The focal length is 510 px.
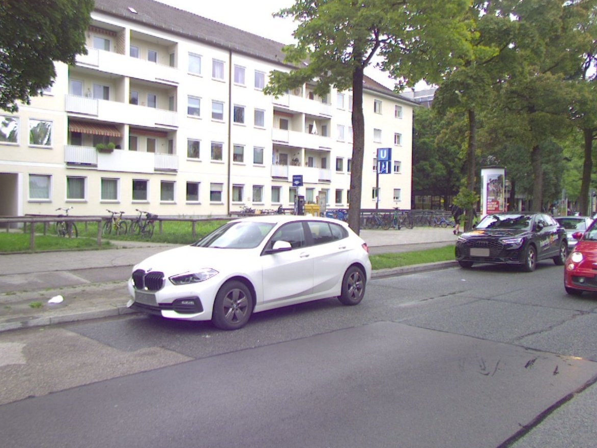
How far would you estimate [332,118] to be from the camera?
155 feet

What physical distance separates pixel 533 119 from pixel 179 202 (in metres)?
21.2

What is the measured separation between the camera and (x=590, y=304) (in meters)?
9.01

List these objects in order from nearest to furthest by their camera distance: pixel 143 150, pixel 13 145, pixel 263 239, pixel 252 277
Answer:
1. pixel 252 277
2. pixel 263 239
3. pixel 13 145
4. pixel 143 150

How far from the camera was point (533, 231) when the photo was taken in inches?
564

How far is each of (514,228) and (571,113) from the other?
11.7m

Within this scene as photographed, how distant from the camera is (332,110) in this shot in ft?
154

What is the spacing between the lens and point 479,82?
1674cm

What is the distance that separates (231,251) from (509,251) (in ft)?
30.8

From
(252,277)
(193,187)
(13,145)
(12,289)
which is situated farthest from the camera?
(193,187)

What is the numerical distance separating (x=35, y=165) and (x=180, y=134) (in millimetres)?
10379

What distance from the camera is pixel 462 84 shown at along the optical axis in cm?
1731

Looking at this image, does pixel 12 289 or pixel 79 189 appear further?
pixel 79 189

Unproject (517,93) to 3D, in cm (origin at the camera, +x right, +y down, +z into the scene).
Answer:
(908, -532, 2266)

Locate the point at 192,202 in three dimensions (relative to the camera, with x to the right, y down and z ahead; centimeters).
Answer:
(-750, -143, 3484)

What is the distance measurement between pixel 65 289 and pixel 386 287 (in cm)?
614

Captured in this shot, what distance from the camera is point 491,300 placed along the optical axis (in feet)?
30.1

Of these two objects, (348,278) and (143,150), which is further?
(143,150)

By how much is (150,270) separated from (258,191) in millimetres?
34424

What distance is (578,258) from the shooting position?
998 cm

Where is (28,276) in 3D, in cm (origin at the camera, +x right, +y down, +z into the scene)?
(-507, 97, 894)

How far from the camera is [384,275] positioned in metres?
12.5

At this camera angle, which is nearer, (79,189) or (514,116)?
(514,116)
